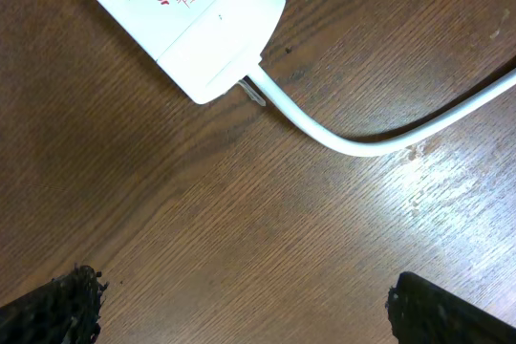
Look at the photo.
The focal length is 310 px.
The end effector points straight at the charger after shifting 2.1 cm left and 6.8 cm up.
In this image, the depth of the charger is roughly 14.0 cm.
